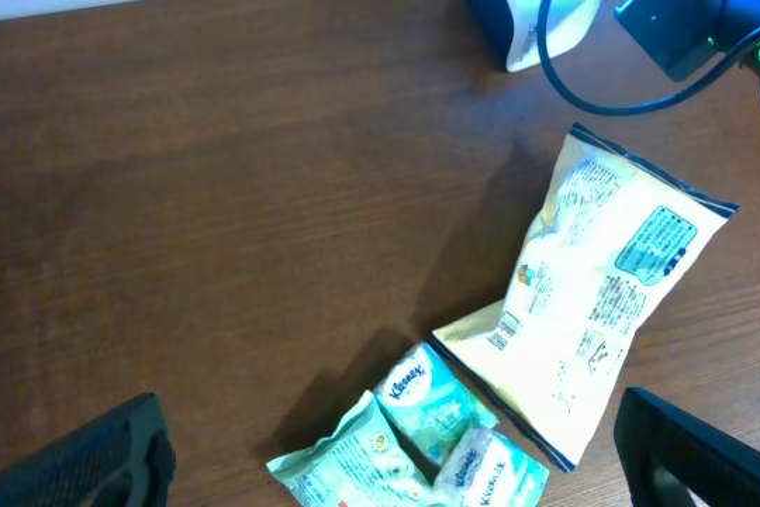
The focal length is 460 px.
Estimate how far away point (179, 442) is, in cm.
31.3
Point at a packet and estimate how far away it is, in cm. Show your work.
Location: (622, 230)
Endpoints: (501, 405), (651, 165)
Span in pixels = sqrt((651 - 501)**2 + (405 - 165)**2) = 283 px
Actual span ~ 20.4 cm
Distance from the camera = focal length * actual span / span in pixels = 460 * 20.4 / 283 = 33.2 cm
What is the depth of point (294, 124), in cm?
38.6
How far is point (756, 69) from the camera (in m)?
0.22
